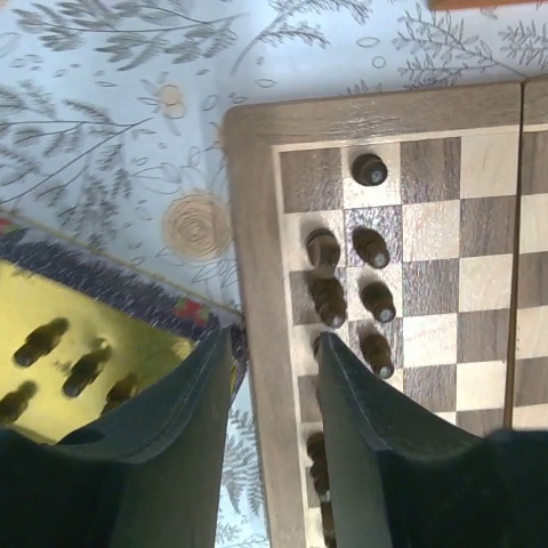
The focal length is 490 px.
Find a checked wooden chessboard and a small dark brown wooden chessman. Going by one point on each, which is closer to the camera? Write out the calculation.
Checked wooden chessboard: at (501, 210), depth ~ 24.8 cm
Small dark brown wooden chessman: at (45, 337), depth ~ 28.2 cm
Depths: 24.8 < 28.2
Closer to the camera: checked wooden chessboard
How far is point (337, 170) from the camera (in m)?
0.243
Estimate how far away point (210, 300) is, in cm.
28.7
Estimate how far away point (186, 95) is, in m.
0.255
